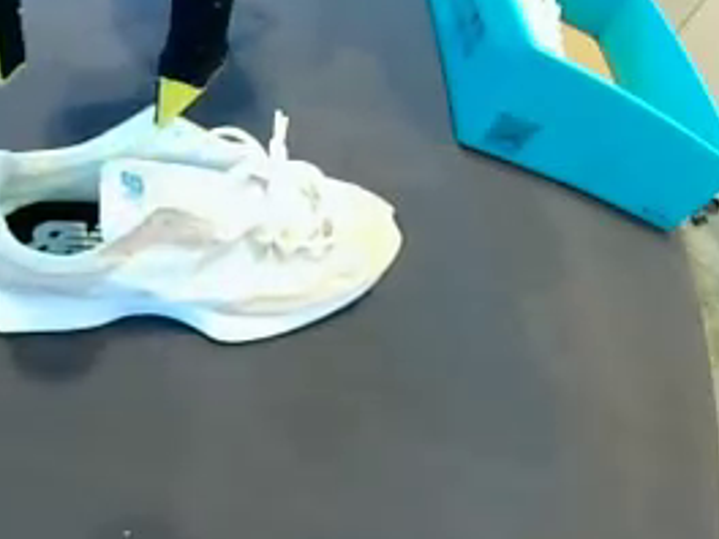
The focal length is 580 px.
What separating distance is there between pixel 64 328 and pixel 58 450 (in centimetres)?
8.1

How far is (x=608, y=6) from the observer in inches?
29.76

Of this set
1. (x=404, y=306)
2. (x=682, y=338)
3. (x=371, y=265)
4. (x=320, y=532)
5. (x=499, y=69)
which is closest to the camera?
(x=320, y=532)

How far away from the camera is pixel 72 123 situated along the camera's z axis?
1.392 feet

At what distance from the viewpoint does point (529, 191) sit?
56.1cm

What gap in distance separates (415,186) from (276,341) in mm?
201

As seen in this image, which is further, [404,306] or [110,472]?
[404,306]

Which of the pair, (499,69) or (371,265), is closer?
(371,265)

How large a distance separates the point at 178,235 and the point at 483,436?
265 mm

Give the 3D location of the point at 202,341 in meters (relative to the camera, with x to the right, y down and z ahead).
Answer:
(-0.104, 0.047, 0.371)

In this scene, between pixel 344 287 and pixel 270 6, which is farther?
pixel 270 6

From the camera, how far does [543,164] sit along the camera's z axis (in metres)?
0.57

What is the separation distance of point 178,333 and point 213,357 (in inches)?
1.15

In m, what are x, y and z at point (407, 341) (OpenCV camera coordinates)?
(0.036, 0.052, 0.426)

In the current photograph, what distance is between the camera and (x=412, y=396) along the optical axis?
0.41m

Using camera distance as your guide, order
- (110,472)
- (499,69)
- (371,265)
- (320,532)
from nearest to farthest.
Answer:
(110,472) < (320,532) < (371,265) < (499,69)

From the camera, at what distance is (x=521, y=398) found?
1.450 feet

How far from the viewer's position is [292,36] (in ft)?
1.83

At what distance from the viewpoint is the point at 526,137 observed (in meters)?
0.54

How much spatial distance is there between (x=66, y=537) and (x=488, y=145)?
0.49m

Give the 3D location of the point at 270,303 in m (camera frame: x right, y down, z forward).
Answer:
(-0.055, 0.021, 0.354)

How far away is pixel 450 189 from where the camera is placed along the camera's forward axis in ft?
1.71

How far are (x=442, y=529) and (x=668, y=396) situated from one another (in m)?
0.31
